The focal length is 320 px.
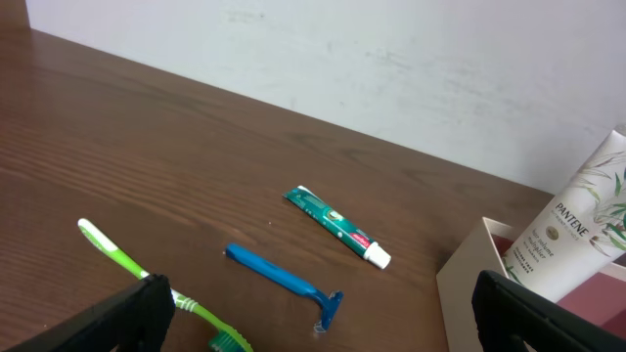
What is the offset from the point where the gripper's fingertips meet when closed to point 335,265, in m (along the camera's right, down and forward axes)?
(0.021, 0.058, 0.232)

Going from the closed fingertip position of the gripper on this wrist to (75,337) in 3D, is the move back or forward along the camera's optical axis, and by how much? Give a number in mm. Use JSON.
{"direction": "back", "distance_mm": 36}

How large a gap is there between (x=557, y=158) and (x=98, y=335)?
756 mm

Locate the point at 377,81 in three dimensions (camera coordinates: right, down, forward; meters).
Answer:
(0.110, -0.171, 0.568)

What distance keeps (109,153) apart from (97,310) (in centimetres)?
36.1

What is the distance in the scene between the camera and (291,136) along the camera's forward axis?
20.86 inches

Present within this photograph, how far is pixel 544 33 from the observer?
1.646 ft

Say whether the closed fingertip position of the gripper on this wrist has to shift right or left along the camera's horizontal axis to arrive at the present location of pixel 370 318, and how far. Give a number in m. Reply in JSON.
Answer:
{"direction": "right", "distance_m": 0.051}

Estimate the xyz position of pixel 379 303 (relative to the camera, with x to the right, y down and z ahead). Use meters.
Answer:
(0.061, 0.122, 0.304)

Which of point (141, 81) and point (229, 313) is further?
point (141, 81)

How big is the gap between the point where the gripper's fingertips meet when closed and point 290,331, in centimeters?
18.6

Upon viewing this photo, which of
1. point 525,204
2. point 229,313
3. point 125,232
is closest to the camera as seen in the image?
point 229,313

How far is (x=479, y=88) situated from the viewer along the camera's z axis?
1.825 feet

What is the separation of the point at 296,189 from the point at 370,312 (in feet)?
0.552

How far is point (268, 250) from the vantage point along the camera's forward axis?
1.044 feet

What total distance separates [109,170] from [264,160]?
0.186 meters

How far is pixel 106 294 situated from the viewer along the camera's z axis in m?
0.237

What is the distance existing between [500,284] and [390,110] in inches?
21.33

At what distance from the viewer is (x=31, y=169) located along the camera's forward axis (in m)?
0.314

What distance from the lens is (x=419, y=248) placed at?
38.9cm

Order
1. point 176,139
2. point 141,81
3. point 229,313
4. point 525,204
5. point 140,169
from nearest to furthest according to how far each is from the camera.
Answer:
point 229,313
point 140,169
point 176,139
point 141,81
point 525,204

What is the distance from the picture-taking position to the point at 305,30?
21.01 inches

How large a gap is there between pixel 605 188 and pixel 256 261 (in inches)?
10.94

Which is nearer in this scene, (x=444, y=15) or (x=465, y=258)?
(x=465, y=258)

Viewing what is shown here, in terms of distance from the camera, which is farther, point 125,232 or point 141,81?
point 141,81

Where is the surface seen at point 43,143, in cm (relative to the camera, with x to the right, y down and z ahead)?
(-30.2, -3.8, 34.9)

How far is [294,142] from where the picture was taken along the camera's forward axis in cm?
51.6
